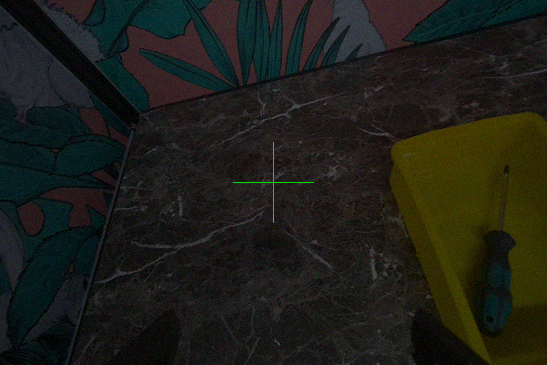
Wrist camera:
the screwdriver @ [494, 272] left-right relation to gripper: right
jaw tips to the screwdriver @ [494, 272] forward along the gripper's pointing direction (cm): 12.6
